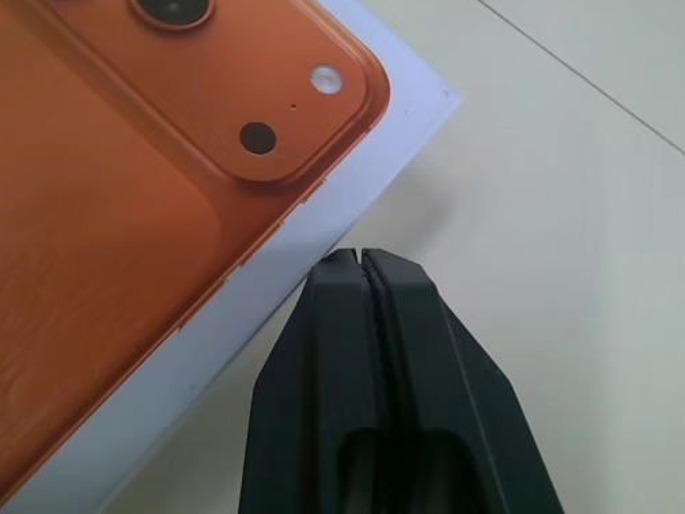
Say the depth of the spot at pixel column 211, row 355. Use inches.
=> Looks like 3 in.
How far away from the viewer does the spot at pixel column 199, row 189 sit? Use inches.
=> Around 4 in.
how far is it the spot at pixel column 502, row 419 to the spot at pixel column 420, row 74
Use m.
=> Best guess: 0.09 m.
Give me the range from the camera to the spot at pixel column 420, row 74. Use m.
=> 0.12 m from the camera.
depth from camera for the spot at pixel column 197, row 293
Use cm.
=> It's roughly 9 cm from the lens.
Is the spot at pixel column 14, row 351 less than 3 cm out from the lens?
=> No
